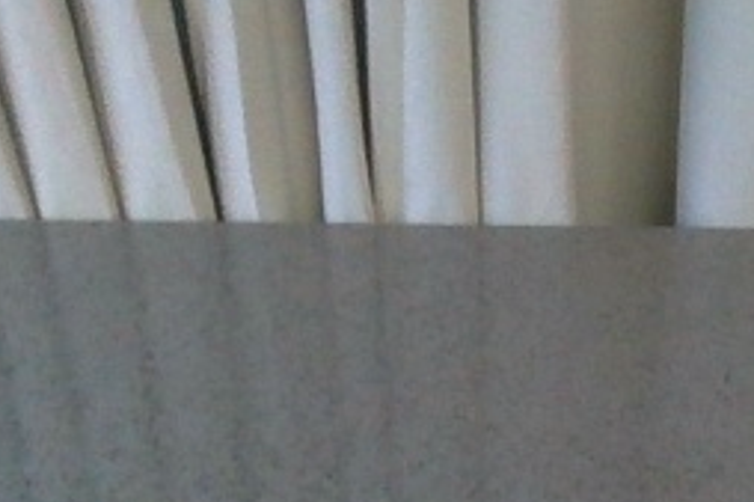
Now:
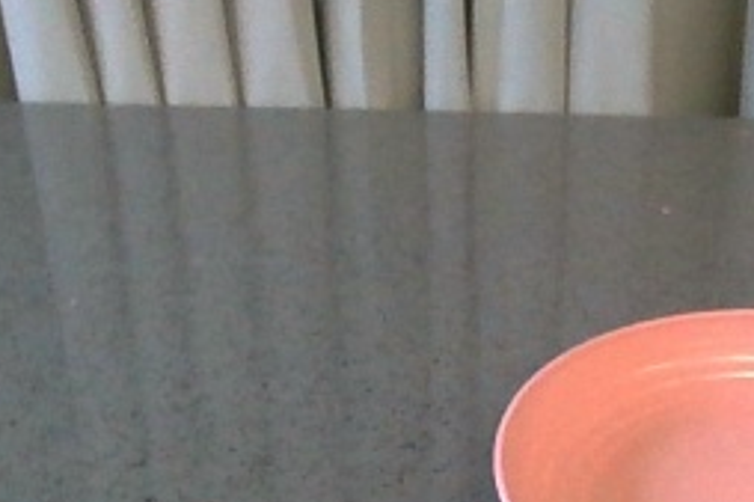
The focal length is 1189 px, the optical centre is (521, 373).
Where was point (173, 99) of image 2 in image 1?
[47, 213]
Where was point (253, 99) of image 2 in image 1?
[135, 211]
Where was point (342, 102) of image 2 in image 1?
[232, 212]
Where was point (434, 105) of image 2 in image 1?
[333, 215]
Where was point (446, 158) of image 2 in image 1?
[336, 295]
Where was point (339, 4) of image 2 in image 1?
[221, 112]
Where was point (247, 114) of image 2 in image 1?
[127, 229]
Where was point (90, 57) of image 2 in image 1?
out of view
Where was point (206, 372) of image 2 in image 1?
out of view
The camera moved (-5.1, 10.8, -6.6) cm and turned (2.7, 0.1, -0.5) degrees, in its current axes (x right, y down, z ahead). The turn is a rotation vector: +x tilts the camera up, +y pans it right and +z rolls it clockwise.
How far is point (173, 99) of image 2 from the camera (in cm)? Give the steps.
In image 1: (47, 213)
Lens distortion: small
Corrected for the turn = (47, 213) rotated by (-2.7, -0.1, 0.5) degrees = (48, 266)
Disparity in y = 266 - 99 = 167 px
Pixels from centre = 266 - 373 = -107 px
Depth = (focal length * move down - pixels from centre * move ahead) / disparity = (1189 * 10.8 - (-107) * (-6.6)) / 167 = (12841.2 - 706.2) / 167 = 12135 / 167 = 72.7 cm
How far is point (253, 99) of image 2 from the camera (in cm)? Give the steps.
In image 1: (135, 211)
Lens distortion: small
Corrected for the turn = (135, 211) rotated by (-2.7, -0.1, 0.5) degrees = (136, 264)
Disparity in y = 264 - 99 = 165 px
Pixels from centre = 264 - 373 = -109 px
Depth = (focal length * move down - pixels from centre * move ahead) / disparity = (1189 * 10.8 - (-109) * (-6.6)) / 165 = (12841.2 - 719.4) / 165 = 12121.8 / 165 = 73.5 cm
